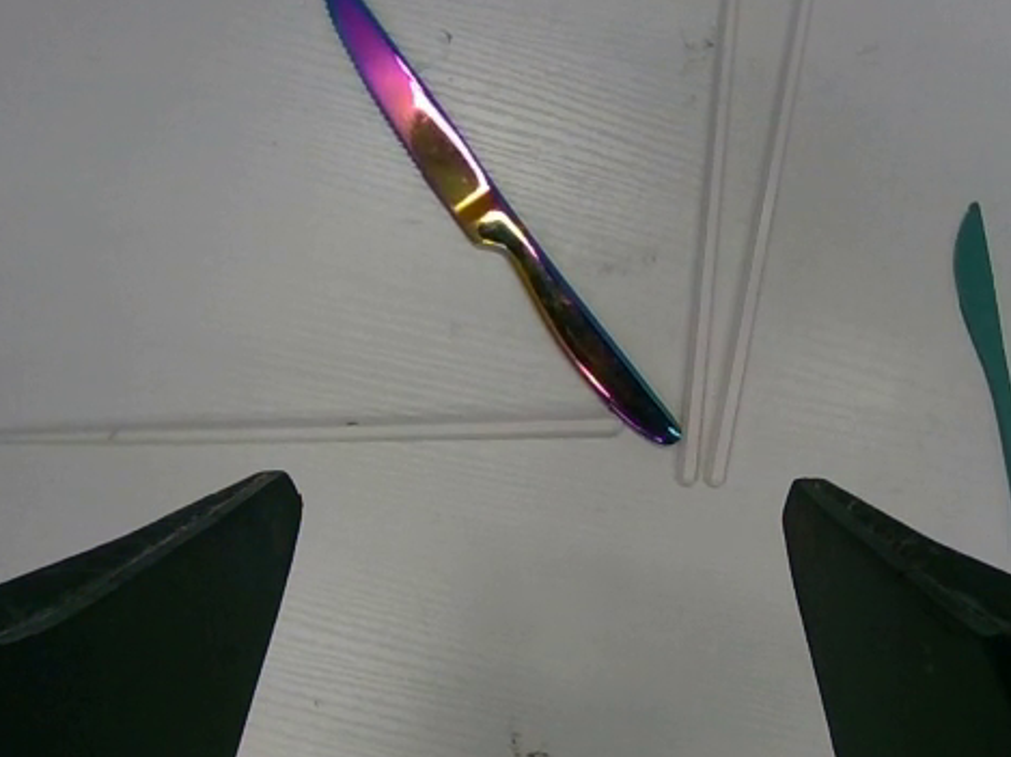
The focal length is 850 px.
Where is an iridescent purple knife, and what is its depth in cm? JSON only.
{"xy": [483, 214], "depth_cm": 30.3}
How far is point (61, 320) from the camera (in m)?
0.298
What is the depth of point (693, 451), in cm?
30.9
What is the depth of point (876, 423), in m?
0.315
